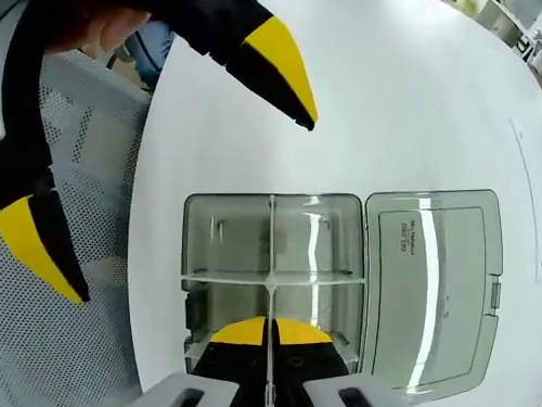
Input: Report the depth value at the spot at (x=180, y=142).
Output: about 205 mm
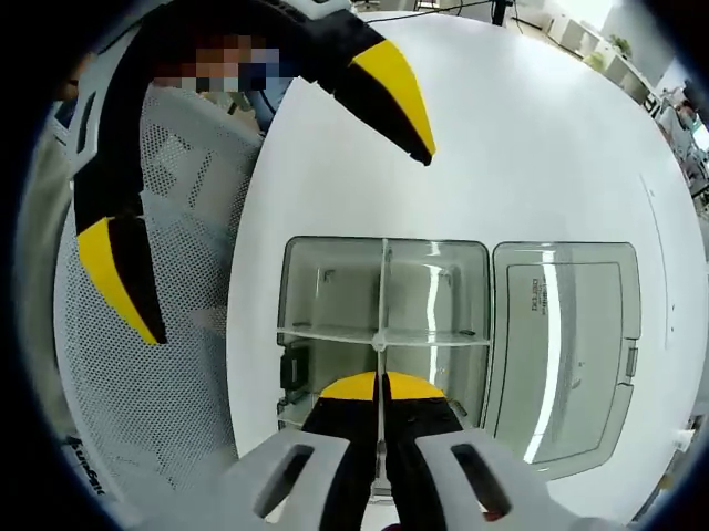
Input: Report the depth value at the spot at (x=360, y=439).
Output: about 56 mm
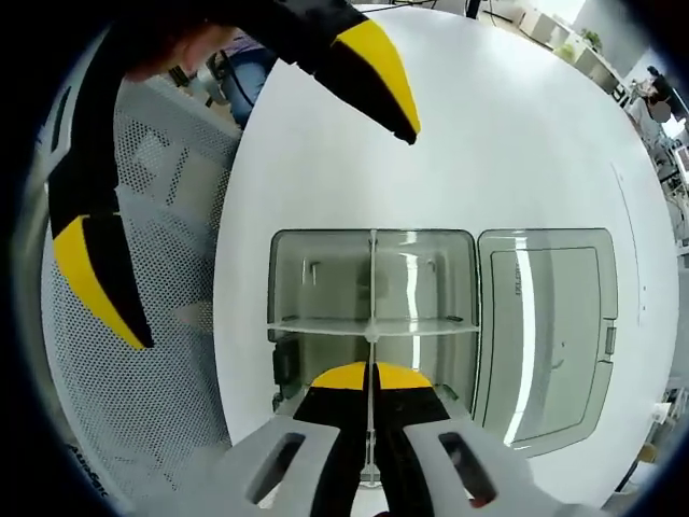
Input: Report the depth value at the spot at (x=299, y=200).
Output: about 176 mm
